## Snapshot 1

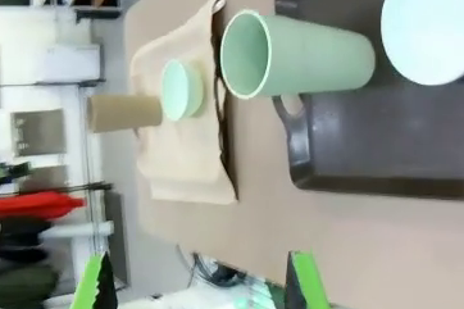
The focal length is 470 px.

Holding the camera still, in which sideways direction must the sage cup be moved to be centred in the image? left
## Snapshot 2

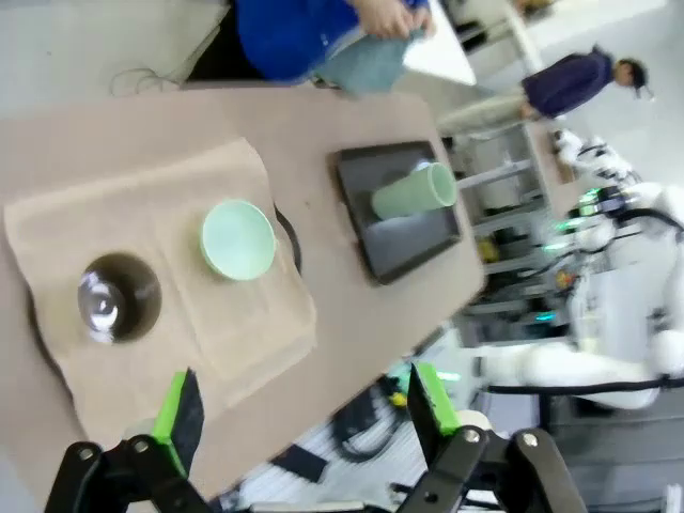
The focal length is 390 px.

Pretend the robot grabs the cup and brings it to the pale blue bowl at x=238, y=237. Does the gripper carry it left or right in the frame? left
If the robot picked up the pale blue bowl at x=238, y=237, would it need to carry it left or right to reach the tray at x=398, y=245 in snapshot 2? right
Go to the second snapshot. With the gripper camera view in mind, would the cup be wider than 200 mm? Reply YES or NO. NO.
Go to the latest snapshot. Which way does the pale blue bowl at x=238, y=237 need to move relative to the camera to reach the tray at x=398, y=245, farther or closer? farther
